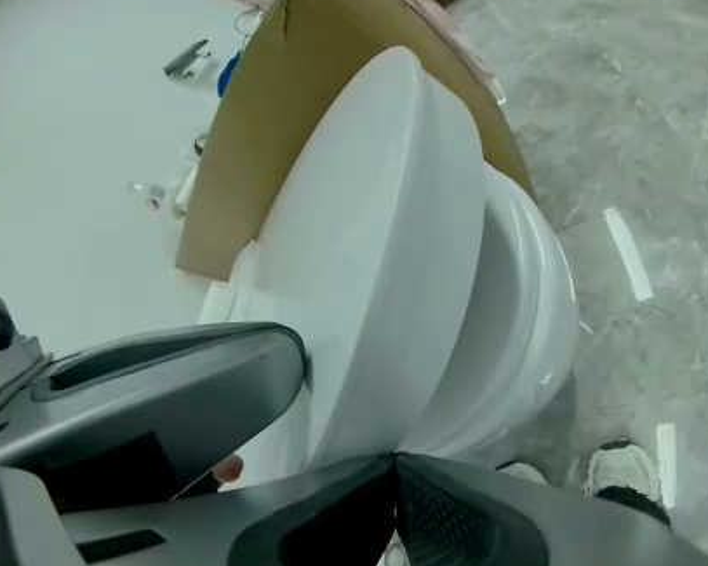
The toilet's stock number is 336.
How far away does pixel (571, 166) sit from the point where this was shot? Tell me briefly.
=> Approximately 51.7 centimeters.
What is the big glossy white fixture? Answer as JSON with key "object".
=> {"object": "toilet"}
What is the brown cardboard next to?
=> The brown cardboard is next to the white toilet.
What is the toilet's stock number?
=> The toilet's stock number is 336.
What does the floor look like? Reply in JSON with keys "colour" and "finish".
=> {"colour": "grey", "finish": "shiny, marbled"}
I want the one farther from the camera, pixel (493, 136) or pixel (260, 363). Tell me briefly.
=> I'd go with pixel (493, 136).
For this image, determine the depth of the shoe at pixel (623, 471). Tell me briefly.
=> Roughly 22.9 centimeters from the viewpoint.
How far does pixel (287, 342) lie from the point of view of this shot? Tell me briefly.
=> 8.3 centimeters, roughly.
